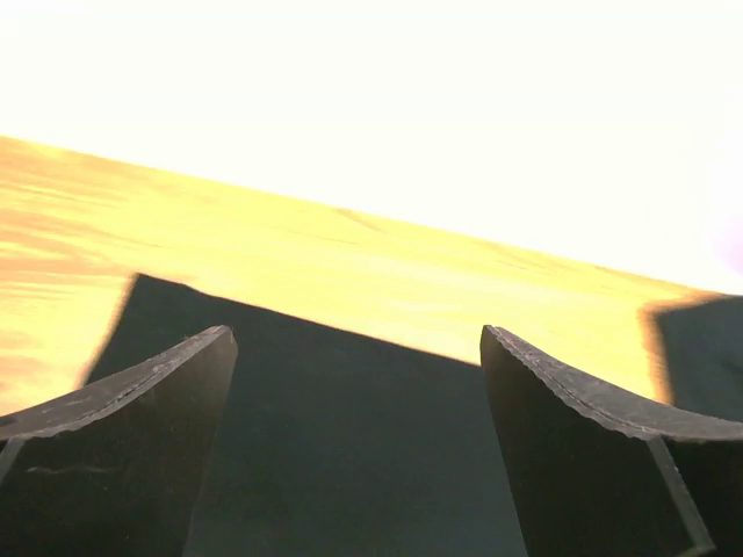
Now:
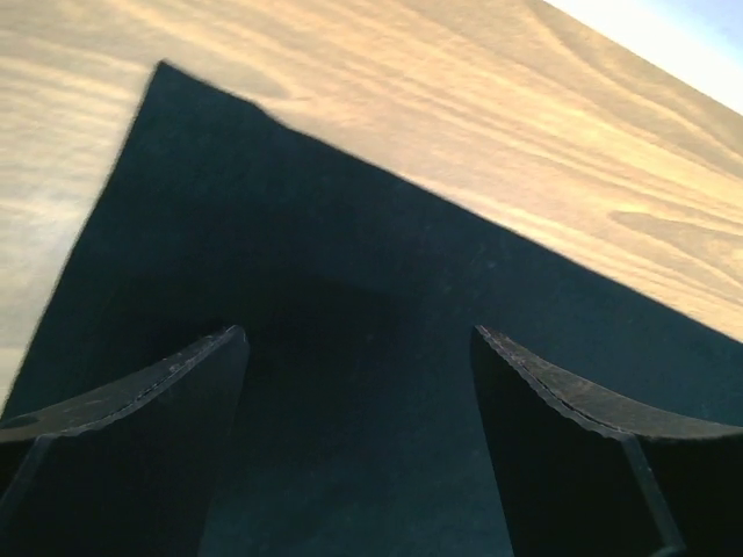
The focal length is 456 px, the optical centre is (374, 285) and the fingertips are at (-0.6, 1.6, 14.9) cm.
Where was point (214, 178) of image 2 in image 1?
[167, 326]
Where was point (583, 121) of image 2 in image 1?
[397, 264]
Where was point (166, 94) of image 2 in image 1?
[141, 289]
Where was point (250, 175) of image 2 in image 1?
[186, 322]
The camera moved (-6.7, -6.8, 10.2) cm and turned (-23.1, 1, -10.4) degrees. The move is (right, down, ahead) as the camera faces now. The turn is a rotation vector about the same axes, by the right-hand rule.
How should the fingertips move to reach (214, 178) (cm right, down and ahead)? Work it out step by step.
In image 1: (167, 326)
Lens distortion: small
With the camera's turn undone = (167, 326) rotated by (23.1, -1, 10.4) degrees = (157, 95)
Parallax in y = 95 - 178 = -83 px
Pixels from centre = 95 - 285 = -190 px
Depth = (focal length * move down - pixels from centre * move ahead) / parallax = (456 * (-6.8) - (-190) * 10.2) / (-83) = (-3100.8 - (-1938)) / (-83) = -1162.8 / (-83) = 14.0 cm
Right of the camera = (x - centre x) * depth / focal length = (214 - 374) * 14.0 / 456 = -4.9 cm
Down from the camera = (y - centre y) * depth / focal length = (178 - 285) * 14.0 / 456 = -3.3 cm
Offset = (right, down, depth) - fingertips = (-4.9, -3.3, 14.0) - (-0.6, 1.6, 14.9) = (-4.3, -4.9, -0.9) cm
If I closed now, would that point be between the fingertips? no
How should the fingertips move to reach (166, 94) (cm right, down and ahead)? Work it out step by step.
In image 1: (141, 289)
Lens distortion: small
With the camera's turn undone = (141, 289) rotated by (23.1, -1, 10.4) degrees = (127, 45)
Parallax in y = 45 - 94 = -49 px
Pixels from centre = 45 - 285 = -240 px
Depth = (focal length * move down - pixels from centre * move ahead) / parallax = (456 * (-6.8) - (-240) * 10.2) / (-49) = (-3100.8 - (-2448)) / (-49) = -652.8 / (-49) = 13.3 cm
Right of the camera = (x - centre x) * depth / focal length = (166 - 374) * 13.3 / 456 = -6.1 cm
Down from the camera = (y - centre y) * depth / focal length = (94 - 285) * 13.3 / 456 = -5.6 cm
Offset = (right, down, depth) - fingertips = (-6.1, -5.6, 13.3) - (-0.6, 1.6, 14.9) = (-5.5, -7.2, -1.6) cm
If I closed now, would that point be between the fingertips? no
